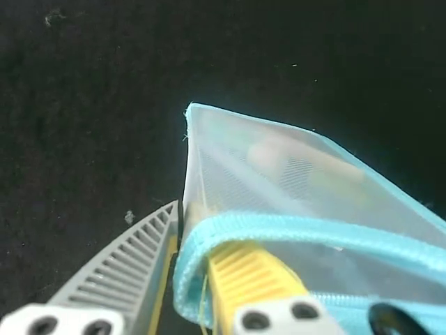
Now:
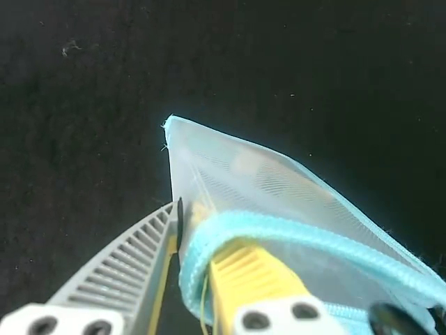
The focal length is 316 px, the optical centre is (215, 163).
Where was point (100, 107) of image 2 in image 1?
[88, 81]
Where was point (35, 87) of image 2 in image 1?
[18, 60]
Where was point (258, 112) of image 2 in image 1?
[259, 83]
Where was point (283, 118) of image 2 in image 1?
[285, 91]
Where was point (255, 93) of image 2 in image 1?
[255, 63]
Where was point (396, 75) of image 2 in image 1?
[406, 42]
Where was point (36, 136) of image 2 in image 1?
[21, 113]
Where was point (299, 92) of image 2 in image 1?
[302, 61]
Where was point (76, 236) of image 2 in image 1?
[68, 218]
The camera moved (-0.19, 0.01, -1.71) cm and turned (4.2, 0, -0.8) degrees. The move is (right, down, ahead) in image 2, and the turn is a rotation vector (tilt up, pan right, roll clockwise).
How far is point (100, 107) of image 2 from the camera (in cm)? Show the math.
In image 1: (88, 81)
Lens distortion: small
Without the rotation = (88, 81) rotated by (-4.2, 0, 0.8) degrees = (91, 104)
Disparity in x = 91 - 100 = -9 px, too small to triangulate
Depth ≈ 31.0 cm
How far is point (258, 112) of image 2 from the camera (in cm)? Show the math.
In image 1: (259, 83)
Lens distortion: small
Without the rotation = (259, 83) rotated by (-4.2, 0, 0.8) degrees = (259, 108)
Disparity in y = 108 - 112 = -4 px, too small to triangulate
Depth ≈ 31.8 cm
